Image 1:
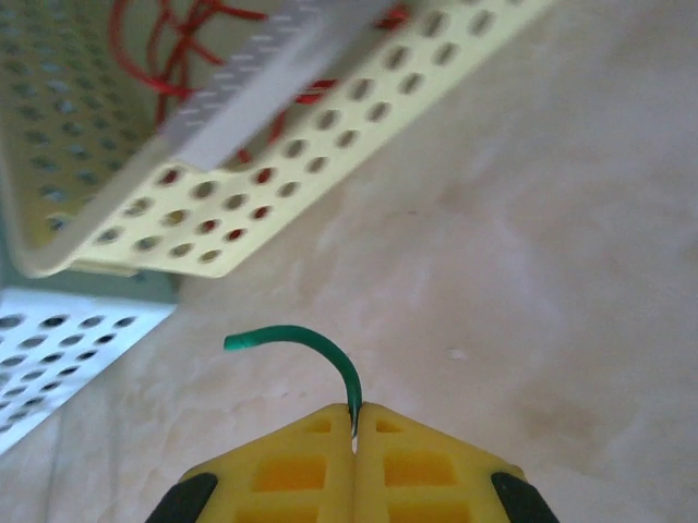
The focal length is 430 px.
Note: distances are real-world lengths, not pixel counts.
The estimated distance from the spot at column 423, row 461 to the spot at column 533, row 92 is fourteen centimetres.
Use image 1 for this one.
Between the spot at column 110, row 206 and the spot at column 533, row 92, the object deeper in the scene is the spot at column 533, row 92.
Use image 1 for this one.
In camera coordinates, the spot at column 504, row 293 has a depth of fifteen centimetres.
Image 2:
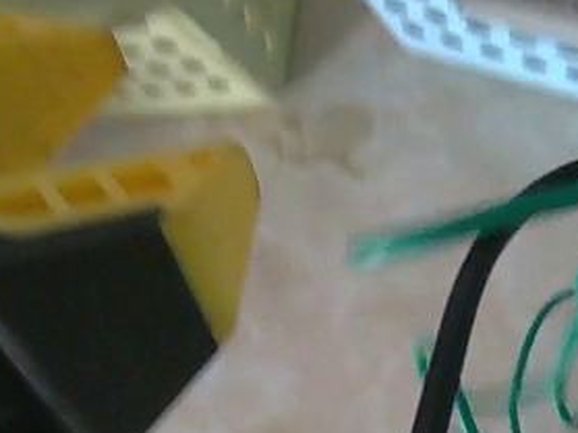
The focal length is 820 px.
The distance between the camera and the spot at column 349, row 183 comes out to twenty-nine centimetres.
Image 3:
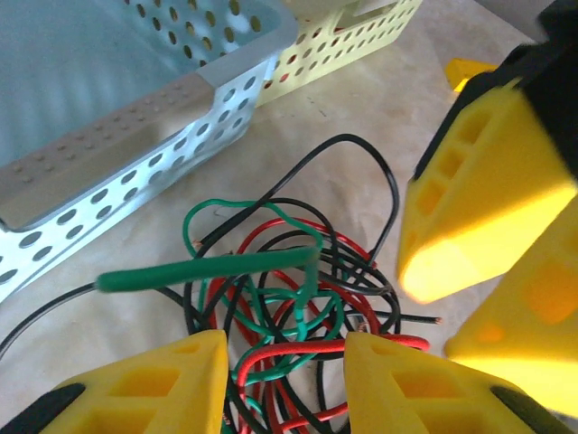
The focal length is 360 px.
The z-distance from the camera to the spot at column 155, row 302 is seventeen centimetres.
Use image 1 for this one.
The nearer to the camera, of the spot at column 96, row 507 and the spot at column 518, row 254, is the spot at column 518, row 254.
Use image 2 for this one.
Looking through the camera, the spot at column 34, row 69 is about twenty-two centimetres away.
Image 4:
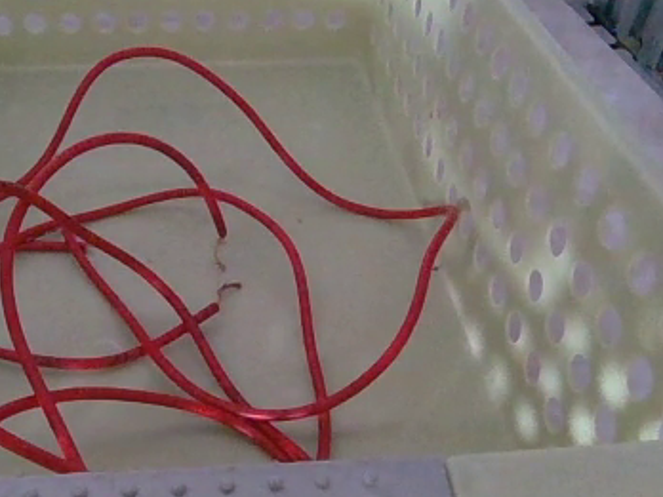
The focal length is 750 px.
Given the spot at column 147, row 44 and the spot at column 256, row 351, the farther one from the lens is the spot at column 147, row 44.
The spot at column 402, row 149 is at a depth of thirty centimetres.
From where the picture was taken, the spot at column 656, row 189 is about sixteen centimetres away.
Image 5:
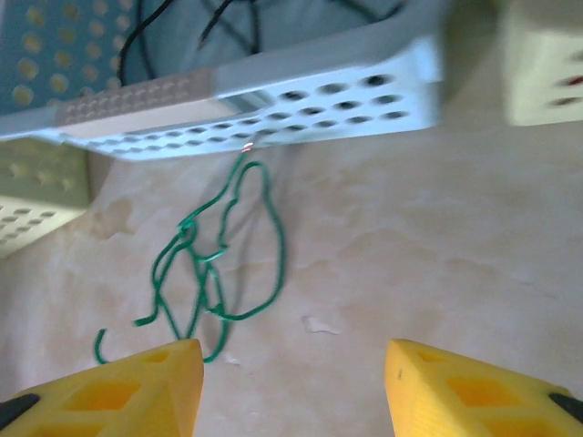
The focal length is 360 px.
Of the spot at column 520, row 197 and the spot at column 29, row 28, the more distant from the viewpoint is the spot at column 29, row 28.
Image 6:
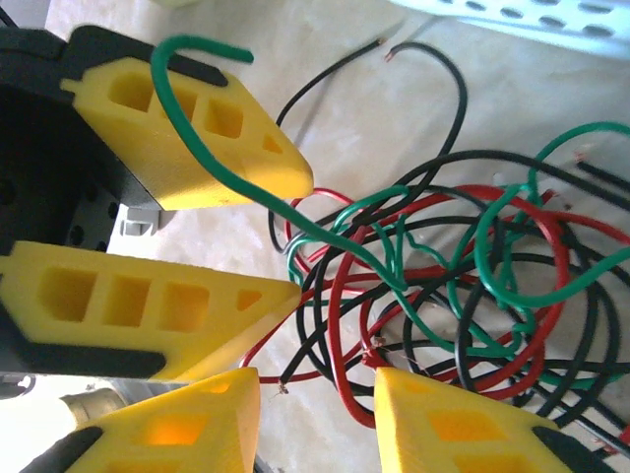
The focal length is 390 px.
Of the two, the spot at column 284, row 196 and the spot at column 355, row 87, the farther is the spot at column 355, row 87.
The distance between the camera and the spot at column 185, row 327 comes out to nine centimetres.
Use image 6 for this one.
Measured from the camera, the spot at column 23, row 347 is seven centimetres away.
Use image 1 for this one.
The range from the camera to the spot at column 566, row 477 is thirteen centimetres.
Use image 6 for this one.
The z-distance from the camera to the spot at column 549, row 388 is fourteen centimetres.
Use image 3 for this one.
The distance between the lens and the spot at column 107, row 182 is fourteen centimetres.
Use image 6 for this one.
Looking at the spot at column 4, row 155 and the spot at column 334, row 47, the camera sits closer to the spot at column 4, row 155.
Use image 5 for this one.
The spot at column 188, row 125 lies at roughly sixteen centimetres from the camera.
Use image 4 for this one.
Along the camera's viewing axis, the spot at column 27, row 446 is sixteen centimetres out.
